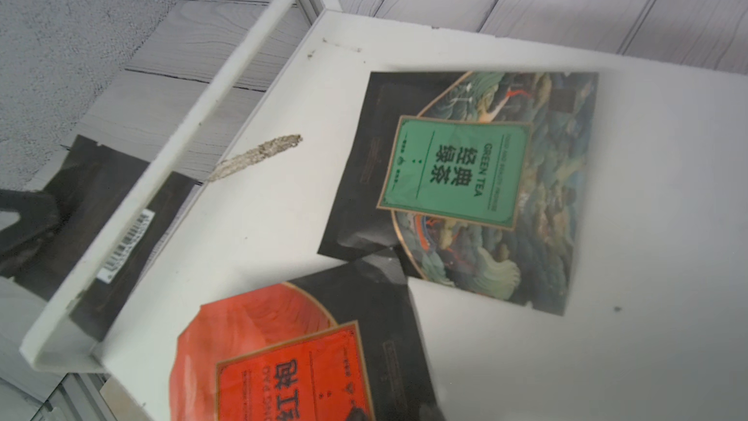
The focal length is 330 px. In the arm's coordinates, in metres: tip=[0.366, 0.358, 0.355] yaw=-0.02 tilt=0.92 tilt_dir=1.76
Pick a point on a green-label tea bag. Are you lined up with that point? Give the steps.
Green-label tea bag: at (462, 180)
Going straight down, the gripper lands at: (398, 414)
Offset right in the picture ≈ 0.024 m
Offset up in the picture ≈ 0.072 m
Picture right, in the arm's axes = (cos(yaw), sin(yaw)) = (cos(-0.02), sin(-0.02)) = (1.000, -0.020)
Picture up, in the arm's axes = (-sin(yaw), cos(yaw)) = (0.020, 1.000)
Move = offset right * picture right + offset up * picture up = 0.024 * (1.000, -0.020) + 0.072 * (0.020, 1.000) = (0.025, 0.072) m
Goal = tip + move = (0.366, 0.358) + (0.025, 0.072) = (0.391, 0.430) m
Length of the move = sqrt(0.025^2 + 0.072^2) = 0.076 m
Lined up (within 0.02 m)? 0.076 >= 0.02, so no
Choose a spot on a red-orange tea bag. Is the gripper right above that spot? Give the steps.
Red-orange tea bag: at (260, 403)
Going straight down, the gripper lands at: (398, 414)
Offset right in the picture ≈ -0.042 m
Offset up in the picture ≈ 0.002 m
Picture right, in the arm's axes = (cos(yaw), sin(yaw)) = (cos(-0.02), sin(-0.02)) = (1.000, -0.020)
Picture up, in the arm's axes = (-sin(yaw), cos(yaw)) = (0.020, 1.000)
Move = offset right * picture right + offset up * picture up = -0.042 * (1.000, -0.020) + 0.002 * (0.020, 1.000) = (-0.042, 0.003) m
Goal = tip + move = (0.366, 0.358) + (-0.042, 0.003) = (0.324, 0.361) m
Length of the move = sqrt((-0.042)^2 + 0.003^2) = 0.042 m
Lined up (within 0.02 m)? 0.042 >= 0.02, so no
